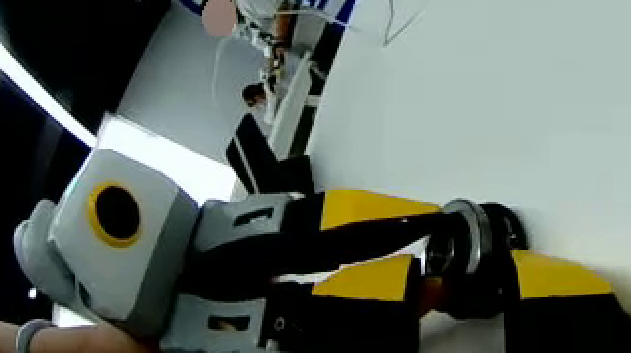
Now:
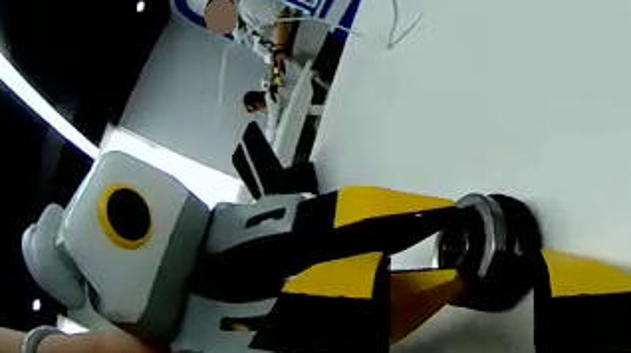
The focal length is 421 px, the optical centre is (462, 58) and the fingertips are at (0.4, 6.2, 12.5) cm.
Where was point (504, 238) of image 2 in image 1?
[489, 245]
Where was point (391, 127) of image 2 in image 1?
[383, 128]
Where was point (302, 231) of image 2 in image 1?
[289, 231]
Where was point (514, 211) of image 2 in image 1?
[501, 218]
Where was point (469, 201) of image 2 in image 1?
[455, 207]
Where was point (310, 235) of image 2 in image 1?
[297, 236]
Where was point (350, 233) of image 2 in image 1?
[336, 236]
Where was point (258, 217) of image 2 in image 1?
[247, 216]
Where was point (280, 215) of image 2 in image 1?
[268, 214]
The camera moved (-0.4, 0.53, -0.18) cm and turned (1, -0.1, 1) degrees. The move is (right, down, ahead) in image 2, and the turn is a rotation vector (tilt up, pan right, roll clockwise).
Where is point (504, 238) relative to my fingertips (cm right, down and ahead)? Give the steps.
Same point in image 1: (489, 245)
Lens distortion: too large to triangulate
Estimated depth ≈ 12.3 cm
Right of the camera ≈ 1.3 cm
Down from the camera ≈ 5.7 cm
Offset = (right, down, depth) - fingertips = (1.3, 5.7, 12.3) - (0.4, 6.2, 12.5) = (0.9, -0.5, -0.2) cm
Between the fingers? yes
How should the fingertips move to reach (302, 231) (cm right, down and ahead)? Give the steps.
Same point in image 1: (289, 231)
Lens distortion: too large to triangulate
Estimated depth ≈ 14.7 cm
Right of the camera ≈ -6.3 cm
Down from the camera ≈ 6.8 cm
Offset = (right, down, depth) - fingertips = (-6.3, 6.8, 14.7) - (0.4, 6.2, 12.5) = (-6.7, 0.6, 2.2) cm
Between the fingers? no
